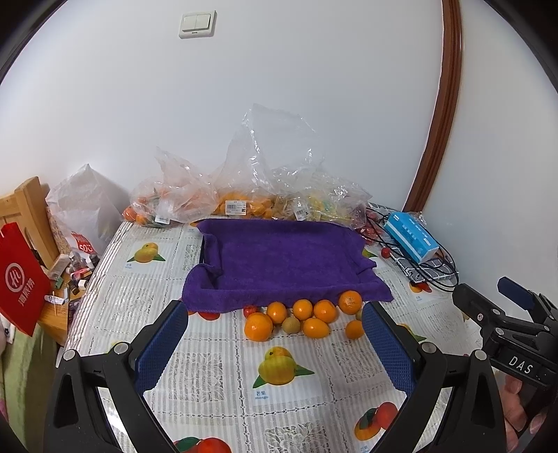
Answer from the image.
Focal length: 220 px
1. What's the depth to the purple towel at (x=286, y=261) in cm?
43.4
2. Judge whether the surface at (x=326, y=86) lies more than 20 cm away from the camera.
Yes.
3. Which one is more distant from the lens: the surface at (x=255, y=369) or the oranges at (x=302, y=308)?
oranges at (x=302, y=308)
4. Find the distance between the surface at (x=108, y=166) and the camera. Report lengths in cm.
48.1
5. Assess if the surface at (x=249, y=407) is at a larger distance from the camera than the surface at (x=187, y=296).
No.
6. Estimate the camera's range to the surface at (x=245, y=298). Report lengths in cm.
32.3
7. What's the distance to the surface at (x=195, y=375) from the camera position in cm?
22.9
